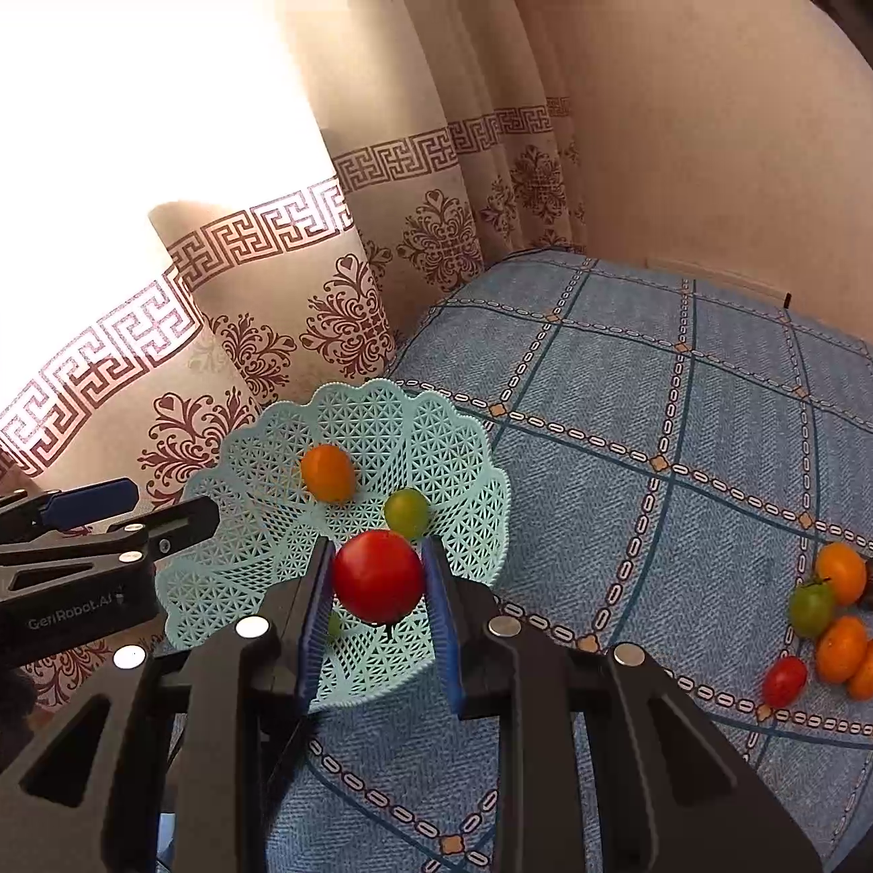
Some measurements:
In a depth map from this camera where larger values mean farther, would the red tomato at pixel (376, 568) have a larger value than the orange at pixel (328, 471)?

no

To get the red tomato at pixel (376, 568) sharp after focusing on the orange at pixel (328, 471), would the focus have to move closer in?

yes

